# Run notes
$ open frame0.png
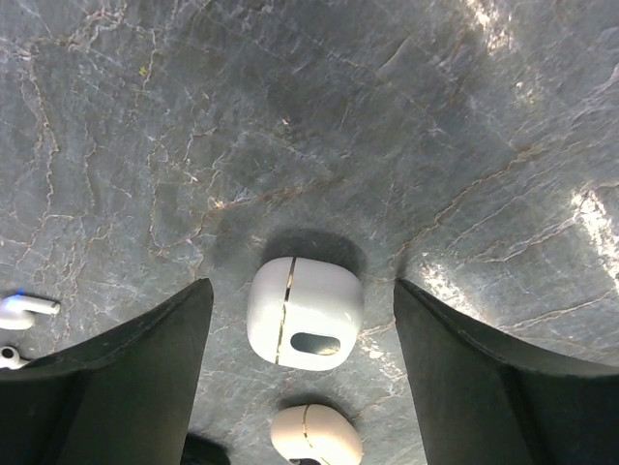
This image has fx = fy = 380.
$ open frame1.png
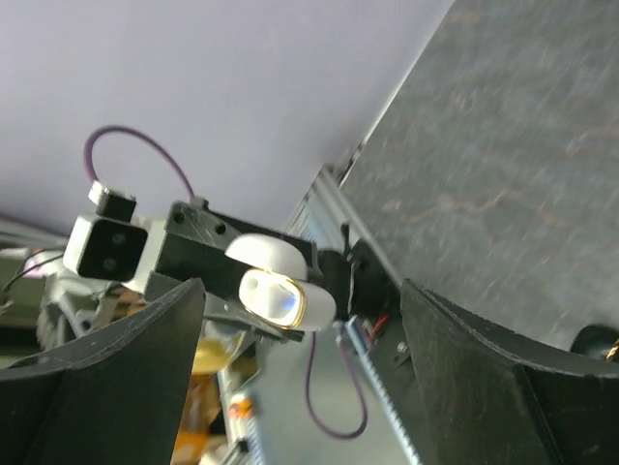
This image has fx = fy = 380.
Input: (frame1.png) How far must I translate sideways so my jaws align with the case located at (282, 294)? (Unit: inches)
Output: left: 0.4 in
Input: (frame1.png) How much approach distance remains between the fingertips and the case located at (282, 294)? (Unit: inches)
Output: 0.5 in
